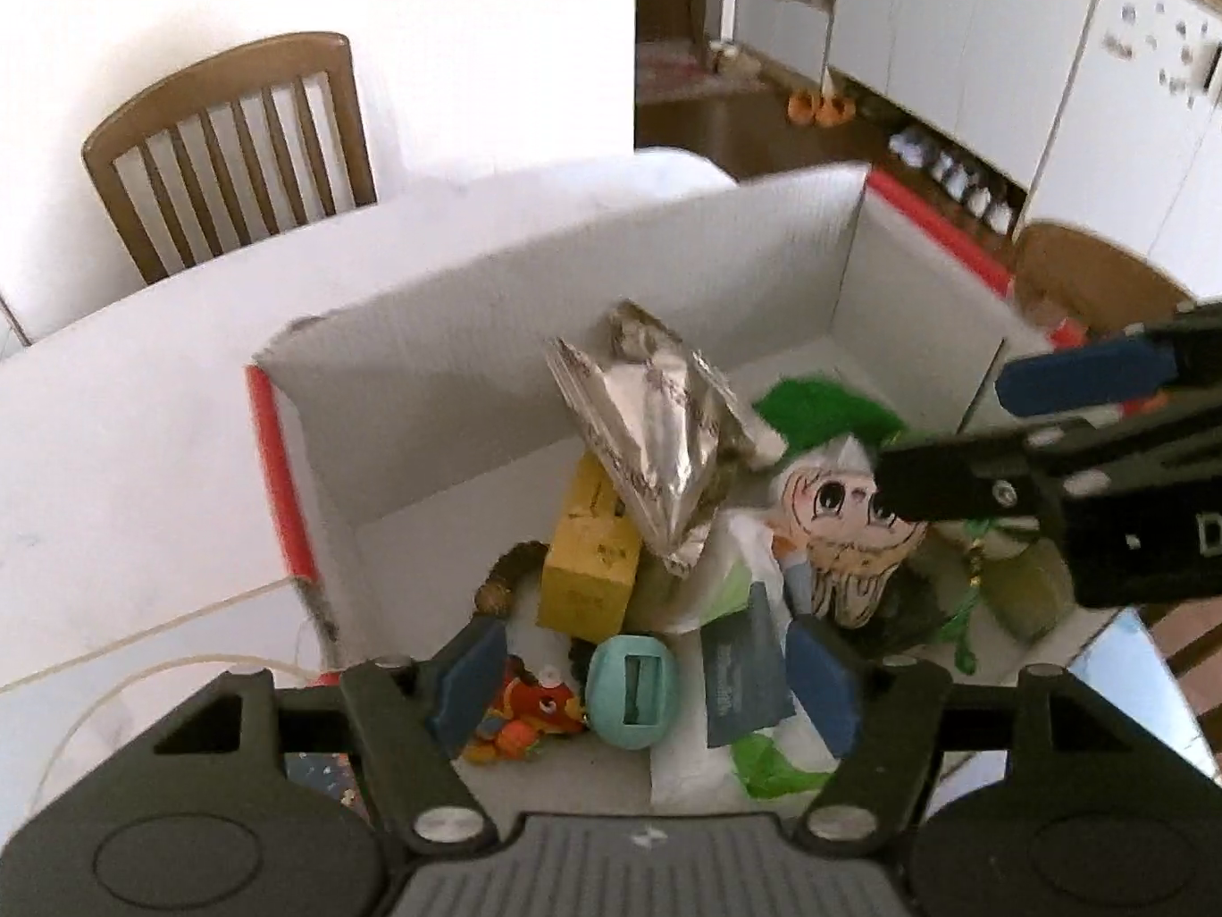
farther from lens, the white counter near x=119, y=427 or the dark blue card: white counter
closer to camera (the white cardboard box vs the teal egg-shaped toy): teal egg-shaped toy
the crumpled silver foil snack bag z-depth (cm): 23.9
camera range to the yellow carton (cm): 22.6
the teal egg-shaped toy - width (cm): 3.1
